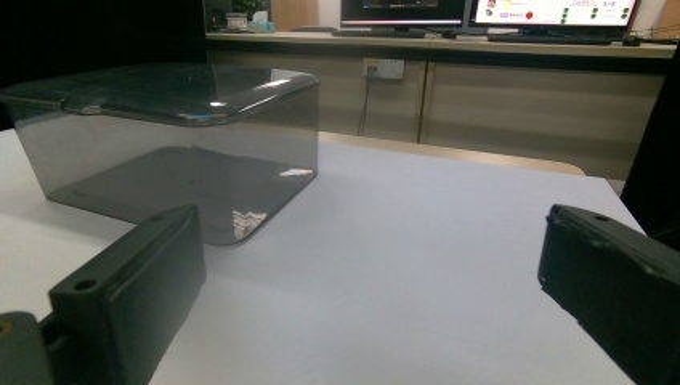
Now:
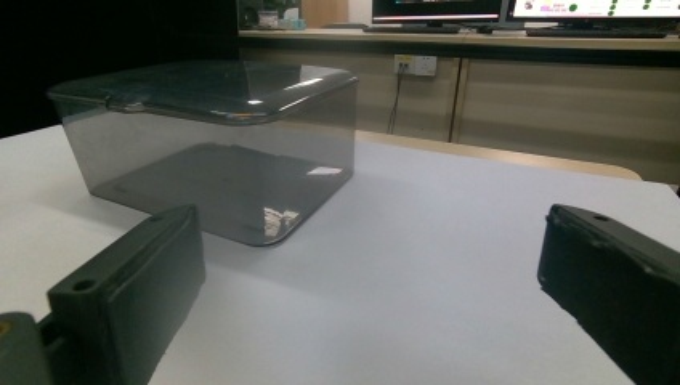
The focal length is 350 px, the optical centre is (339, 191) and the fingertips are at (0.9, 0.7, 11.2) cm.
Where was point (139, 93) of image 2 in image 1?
[96, 95]
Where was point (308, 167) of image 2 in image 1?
[272, 168]
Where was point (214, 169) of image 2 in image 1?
[175, 170]
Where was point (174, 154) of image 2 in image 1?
[133, 157]
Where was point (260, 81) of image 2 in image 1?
[222, 83]
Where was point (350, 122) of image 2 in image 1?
[313, 124]
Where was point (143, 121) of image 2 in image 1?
[101, 124]
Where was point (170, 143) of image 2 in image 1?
[130, 146]
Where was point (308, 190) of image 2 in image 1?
[271, 190]
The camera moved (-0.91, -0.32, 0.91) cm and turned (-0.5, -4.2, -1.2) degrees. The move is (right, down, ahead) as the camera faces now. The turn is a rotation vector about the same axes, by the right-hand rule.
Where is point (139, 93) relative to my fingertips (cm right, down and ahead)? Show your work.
Same point in image 1: (96, 95)
Lens distortion: small
Without the rotation = (96, 95) rotated by (0.5, 4.2, 1.2) degrees = (134, 92)
Disparity in x = 134 − 139 = -5 px, too small to triangulate
Estimated depth ≈ 25.6 cm
Right of the camera ≈ -14.8 cm
Down from the camera ≈ -7.3 cm
Offset = (right, down, depth) − fingertips = (-14.8, -7.3, 25.6) − (0.9, 0.7, 11.2) = (-15.7, -8.0, 14.4) cm
Between the fingers? no
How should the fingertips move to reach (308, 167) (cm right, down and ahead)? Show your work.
Same point in image 1: (272, 168)
Lens distortion: small
Without the rotation = (272, 168) rotated by (0.5, 4.2, 1.2) degrees = (299, 164)
Disparity in x = 299 − 308 = -9 px, too small to triangulate
Estimated depth ≈ 27.7 cm
Right of the camera = (x − centre x) × depth ÷ focal length = (308 − 339) × 27.7 ÷ 350 = -2.5 cm
Down from the camera = (y − centre y) × depth ÷ focal length = (167 − 191) × 27.7 ÷ 350 = -1.9 cm
Offset = (right, down, depth) − fingertips = (-2.5, -1.9, 27.7) − (0.9, 0.7, 11.2) = (-3.4, -2.6, 16.5) cm
Between the fingers? no
